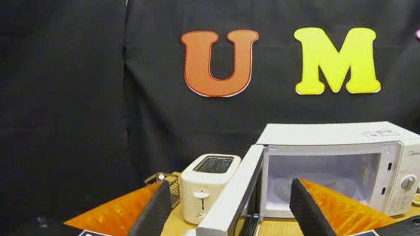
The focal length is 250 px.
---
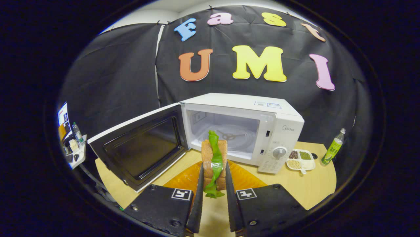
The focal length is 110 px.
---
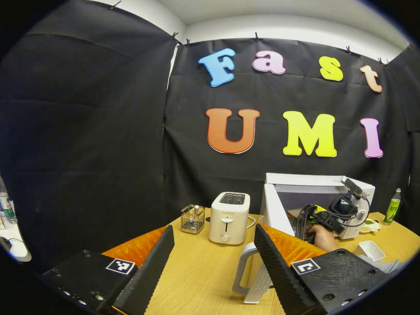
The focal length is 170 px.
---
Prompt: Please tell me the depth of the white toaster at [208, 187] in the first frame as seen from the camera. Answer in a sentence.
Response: From the look of it, the white toaster at [208, 187] in the first frame is 49.3cm from the camera.

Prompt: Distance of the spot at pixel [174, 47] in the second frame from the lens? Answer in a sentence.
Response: The distance from the camera to the spot at pixel [174, 47] in the second frame is 61.9cm.

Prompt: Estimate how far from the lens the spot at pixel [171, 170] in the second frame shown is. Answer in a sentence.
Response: The estimated depth of the spot at pixel [171, 170] in the second frame shown from the camera is 34.9cm.

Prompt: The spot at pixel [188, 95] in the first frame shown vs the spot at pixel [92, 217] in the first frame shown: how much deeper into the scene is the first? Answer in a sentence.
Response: With the spot at pixel [92, 217] in the first frame shown set to zero depth, the spot at pixel [188, 95] in the first frame shown sits at 82.1cm.

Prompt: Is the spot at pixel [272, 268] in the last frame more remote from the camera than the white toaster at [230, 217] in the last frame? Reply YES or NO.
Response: NO

